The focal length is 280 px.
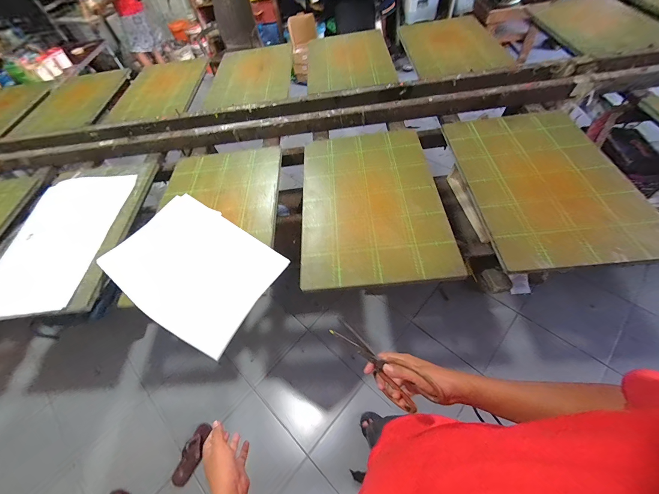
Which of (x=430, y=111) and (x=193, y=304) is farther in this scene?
(x=430, y=111)

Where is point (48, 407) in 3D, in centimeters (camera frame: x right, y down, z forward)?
(-146.9, 83.9, 146.3)

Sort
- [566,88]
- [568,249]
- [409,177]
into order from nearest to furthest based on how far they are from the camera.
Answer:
1. [568,249]
2. [409,177]
3. [566,88]

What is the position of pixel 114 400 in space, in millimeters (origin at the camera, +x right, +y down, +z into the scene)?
(-1131, 804, 1467)

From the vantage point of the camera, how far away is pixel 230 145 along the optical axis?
1.08 m

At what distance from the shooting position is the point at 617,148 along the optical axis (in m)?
1.20

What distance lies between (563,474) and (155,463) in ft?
5.50

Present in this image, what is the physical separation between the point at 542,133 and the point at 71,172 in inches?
67.47

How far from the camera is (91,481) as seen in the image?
1.27 metres

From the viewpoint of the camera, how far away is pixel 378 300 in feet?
5.05

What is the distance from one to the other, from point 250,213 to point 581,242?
86.2cm

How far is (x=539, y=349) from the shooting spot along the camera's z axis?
4.513 feet

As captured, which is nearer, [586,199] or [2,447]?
[586,199]

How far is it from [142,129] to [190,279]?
2.702 feet

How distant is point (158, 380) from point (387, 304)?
4.222 feet

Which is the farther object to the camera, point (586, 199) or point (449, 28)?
point (449, 28)

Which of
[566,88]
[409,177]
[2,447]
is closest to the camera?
[409,177]

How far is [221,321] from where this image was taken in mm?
726

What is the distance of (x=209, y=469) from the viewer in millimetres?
442

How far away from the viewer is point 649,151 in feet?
3.84

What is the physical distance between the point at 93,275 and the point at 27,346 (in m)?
1.25

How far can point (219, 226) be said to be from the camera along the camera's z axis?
2.760 feet

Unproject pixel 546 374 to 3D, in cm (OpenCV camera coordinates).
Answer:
(102.3, 60.3, 131.6)
